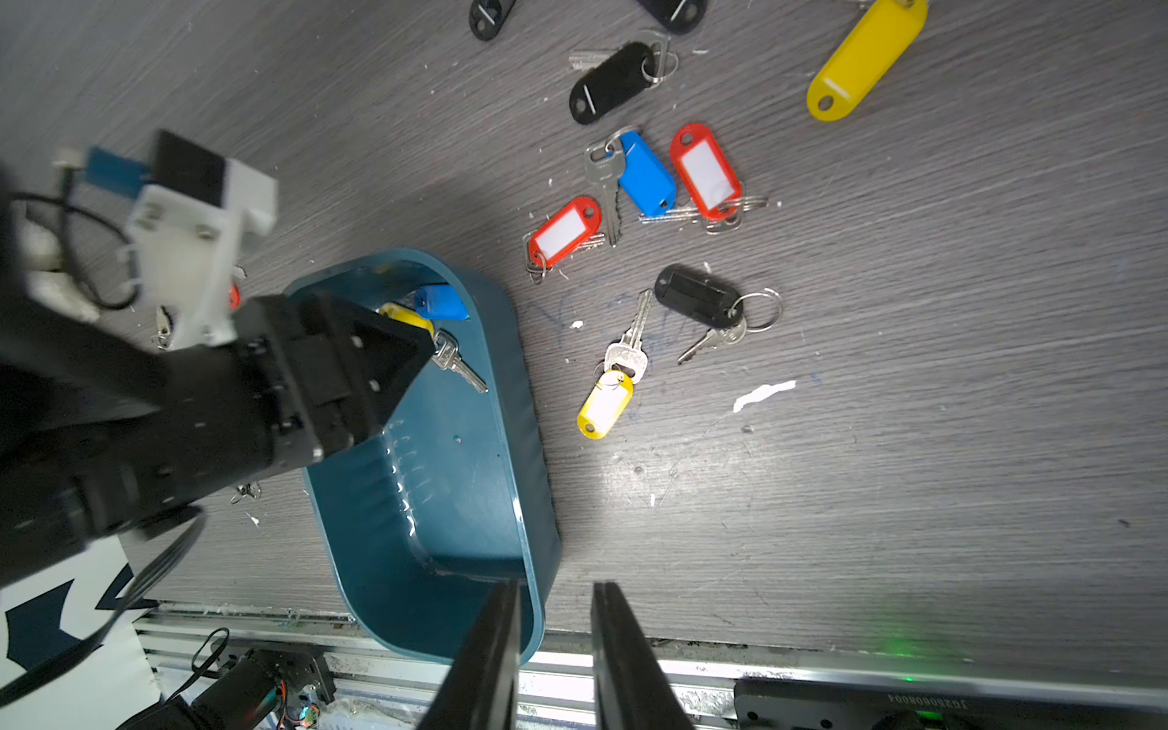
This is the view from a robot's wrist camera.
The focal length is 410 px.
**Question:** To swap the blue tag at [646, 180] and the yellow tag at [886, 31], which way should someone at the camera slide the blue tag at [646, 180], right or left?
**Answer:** right

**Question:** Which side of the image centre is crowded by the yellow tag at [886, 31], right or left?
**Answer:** right

